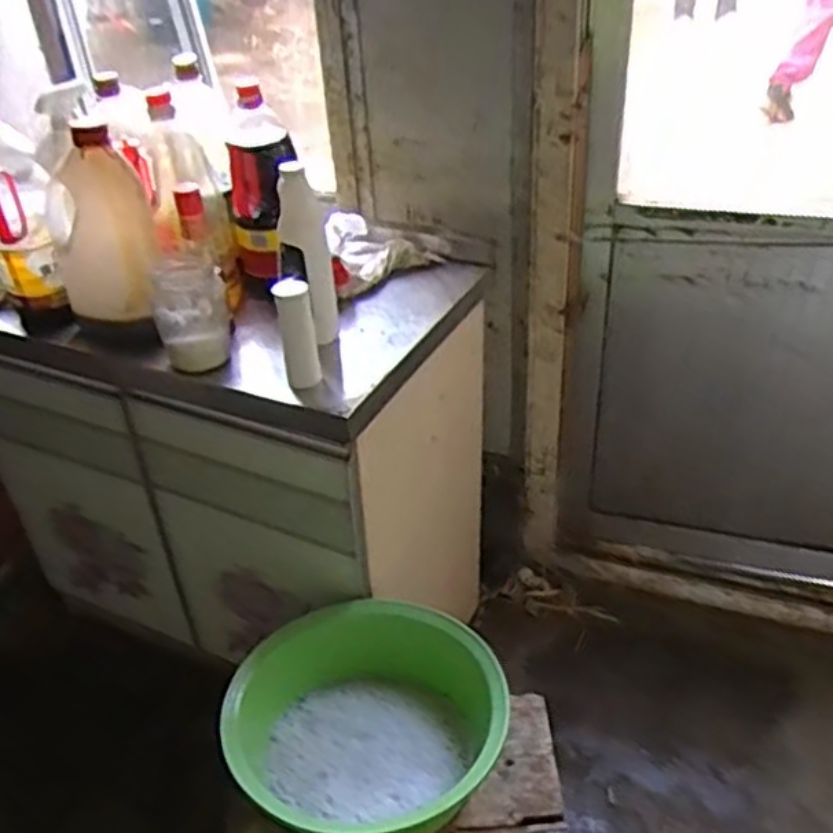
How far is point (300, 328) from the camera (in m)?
1.032
